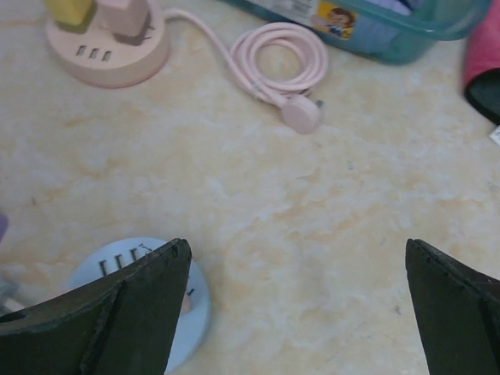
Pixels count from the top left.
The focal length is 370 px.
Prompt: By how much, and which way, is the yellow plug off to the side of the gripper (inches)?
Response: 8.1 to the left

Prompt: The yellow plug: how far in front of the fingers, along the direction the hand points (inches)?
Response: 10.1

